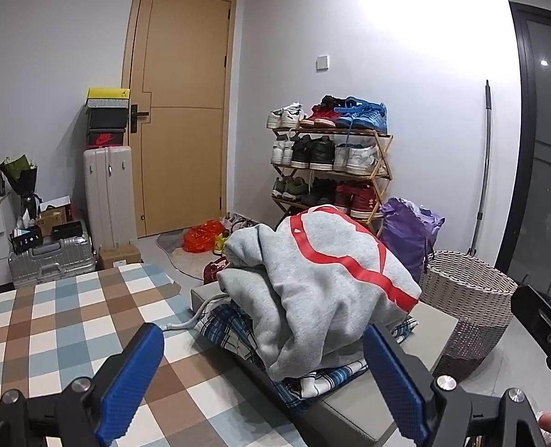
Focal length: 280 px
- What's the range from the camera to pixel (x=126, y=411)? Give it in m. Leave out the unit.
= 0.06
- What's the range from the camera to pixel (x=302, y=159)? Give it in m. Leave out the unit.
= 1.48
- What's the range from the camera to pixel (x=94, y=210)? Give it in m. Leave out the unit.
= 1.22
